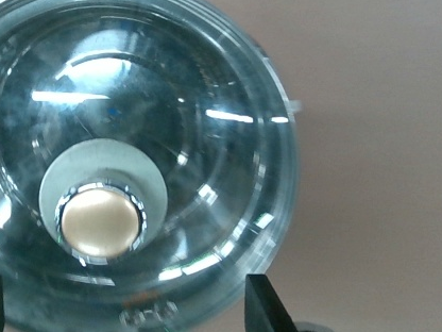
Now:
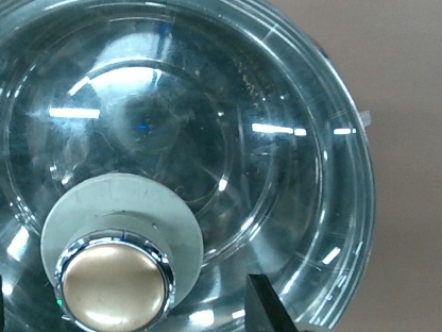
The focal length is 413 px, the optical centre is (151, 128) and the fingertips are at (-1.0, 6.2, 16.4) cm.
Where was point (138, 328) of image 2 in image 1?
[119, 253]
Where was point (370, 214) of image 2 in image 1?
[296, 187]
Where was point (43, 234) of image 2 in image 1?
[41, 188]
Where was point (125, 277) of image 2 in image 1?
[110, 213]
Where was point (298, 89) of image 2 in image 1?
[243, 82]
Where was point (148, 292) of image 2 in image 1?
[126, 225]
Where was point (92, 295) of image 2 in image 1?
[85, 227]
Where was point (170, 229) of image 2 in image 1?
[142, 183]
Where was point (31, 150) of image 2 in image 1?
[16, 128]
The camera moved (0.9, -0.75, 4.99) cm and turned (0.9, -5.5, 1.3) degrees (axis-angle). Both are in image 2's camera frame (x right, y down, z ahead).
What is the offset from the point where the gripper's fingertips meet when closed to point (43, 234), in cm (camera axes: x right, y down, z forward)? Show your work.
Match in image 1: (41, 188)
Lens distortion: small
Corrected for the turn = (41, 188) rotated by (-0.9, 5.5, -1.3) degrees = (84, 195)
Parallax in x = 84 − 43 = 41 px
Pixels from centre = 84 − 151 = -67 px
Depth = (focal length × move right − pixels from centre × move ahead) / parallax = (413 × 0.9 − (-67) × 4.99) / 41 = (371.7 − (-334.33)) / 41 = 706.03 / 41 = 17.2 cm
Right of the camera = (x − centre x) × depth / focal length = (43 − 151) × 17.2 / 413 = -4.5 cm
Down from the camera = (y − centre y) × depth / focal length = (234 − 128) × 17.2 / 413 = 4.4 cm
From the fingertips = (right, down, depth) − fingertips = (-4.5, 4.4, 17.2) − (-1.0, 6.2, 16.4) = (-3.5, -1.8, 0.8) cm
Between the fingers? maybe
